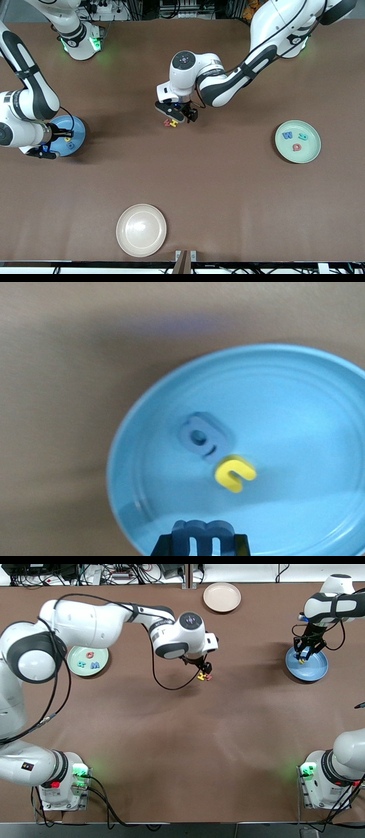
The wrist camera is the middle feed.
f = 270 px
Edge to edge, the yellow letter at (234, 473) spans 24 mm.
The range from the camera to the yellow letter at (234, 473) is 192 mm.
